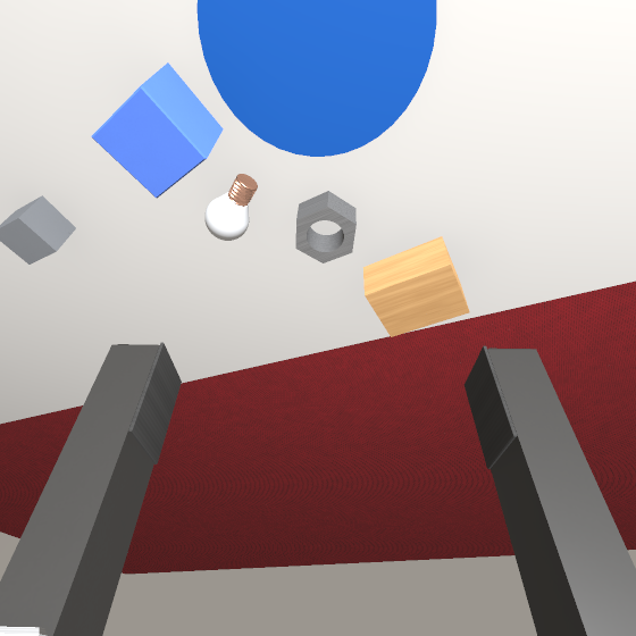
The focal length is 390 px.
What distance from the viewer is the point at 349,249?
0.727 feet

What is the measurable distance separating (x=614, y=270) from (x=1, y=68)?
1.132ft

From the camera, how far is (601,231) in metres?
0.225

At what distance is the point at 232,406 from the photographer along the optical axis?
2.015 metres

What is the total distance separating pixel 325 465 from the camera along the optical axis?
2464mm

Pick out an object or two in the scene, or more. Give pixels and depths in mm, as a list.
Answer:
- coaster (317, 66): 170 mm
- block (160, 132): 163 mm
- nut (320, 242): 230 mm
- bulb (231, 209): 204 mm

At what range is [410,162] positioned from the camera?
20.2 cm

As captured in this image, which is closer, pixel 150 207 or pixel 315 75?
pixel 315 75

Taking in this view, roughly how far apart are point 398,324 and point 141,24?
0.645 ft

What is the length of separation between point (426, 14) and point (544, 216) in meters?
0.123

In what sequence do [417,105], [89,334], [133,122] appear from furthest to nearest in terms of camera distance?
[89,334] > [417,105] > [133,122]

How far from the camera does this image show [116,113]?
0.520ft

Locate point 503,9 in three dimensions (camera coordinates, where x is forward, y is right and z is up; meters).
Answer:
(0.156, 0.074, 0.122)

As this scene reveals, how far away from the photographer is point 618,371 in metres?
1.673

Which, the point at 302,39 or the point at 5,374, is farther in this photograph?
the point at 5,374

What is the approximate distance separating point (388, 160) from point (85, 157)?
0.159m

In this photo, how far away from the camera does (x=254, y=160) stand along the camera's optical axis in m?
0.205

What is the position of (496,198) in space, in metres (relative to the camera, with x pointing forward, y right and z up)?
(0.214, 0.097, 0.065)
